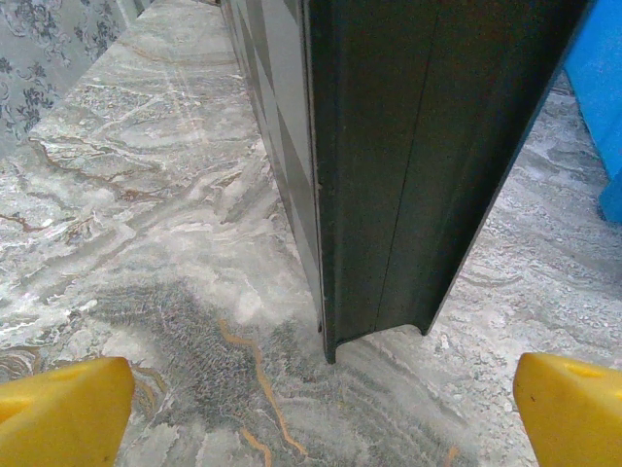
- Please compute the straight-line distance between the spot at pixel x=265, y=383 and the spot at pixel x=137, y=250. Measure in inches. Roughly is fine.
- 4 in
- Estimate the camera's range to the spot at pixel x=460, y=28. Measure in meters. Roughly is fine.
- 0.06 m
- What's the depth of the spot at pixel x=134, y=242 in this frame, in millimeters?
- 191 mm
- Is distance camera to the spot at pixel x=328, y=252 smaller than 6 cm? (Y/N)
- N
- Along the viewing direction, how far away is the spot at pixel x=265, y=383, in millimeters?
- 147 mm
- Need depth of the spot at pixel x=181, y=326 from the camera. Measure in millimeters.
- 163 mm
